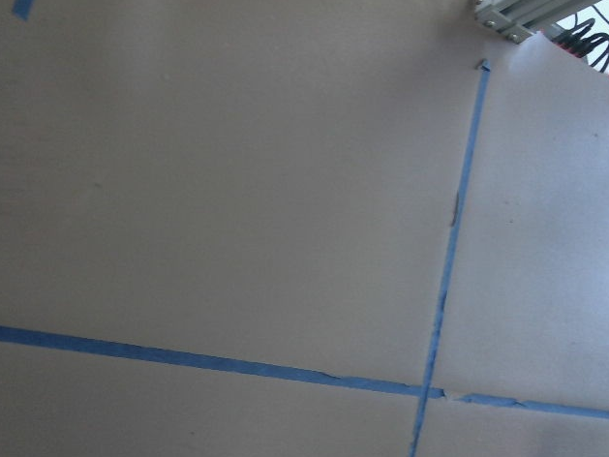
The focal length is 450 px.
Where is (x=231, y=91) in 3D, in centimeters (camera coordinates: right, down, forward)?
(-5.7, -10.8, 35.7)

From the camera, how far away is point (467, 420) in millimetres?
447

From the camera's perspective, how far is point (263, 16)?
1.213 ft

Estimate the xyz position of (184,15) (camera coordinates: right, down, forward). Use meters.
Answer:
(-0.091, -0.162, 0.343)

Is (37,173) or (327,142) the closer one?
(37,173)

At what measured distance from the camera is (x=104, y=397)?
31.3 centimetres

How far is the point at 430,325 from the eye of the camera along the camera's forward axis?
16.96 inches

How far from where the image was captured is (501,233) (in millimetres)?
471

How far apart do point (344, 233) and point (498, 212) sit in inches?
7.29

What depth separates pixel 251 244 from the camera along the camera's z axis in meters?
0.36

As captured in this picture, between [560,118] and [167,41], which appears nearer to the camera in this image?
[167,41]

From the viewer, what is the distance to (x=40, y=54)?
303 mm

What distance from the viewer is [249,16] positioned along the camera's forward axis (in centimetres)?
36.5

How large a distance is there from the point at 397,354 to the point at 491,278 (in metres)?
0.14

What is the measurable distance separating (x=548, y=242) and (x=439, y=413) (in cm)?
22.7

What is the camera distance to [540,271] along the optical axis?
495 millimetres

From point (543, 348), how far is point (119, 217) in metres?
0.45

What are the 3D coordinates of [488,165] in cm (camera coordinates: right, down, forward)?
(19.0, -6.6, 46.6)

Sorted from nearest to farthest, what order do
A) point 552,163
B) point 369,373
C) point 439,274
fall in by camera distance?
point 369,373 < point 439,274 < point 552,163

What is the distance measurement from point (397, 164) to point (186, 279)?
217 mm

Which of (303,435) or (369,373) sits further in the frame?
(369,373)

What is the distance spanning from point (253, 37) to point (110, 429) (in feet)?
1.03

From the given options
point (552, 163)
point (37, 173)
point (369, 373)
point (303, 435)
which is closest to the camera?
point (37, 173)
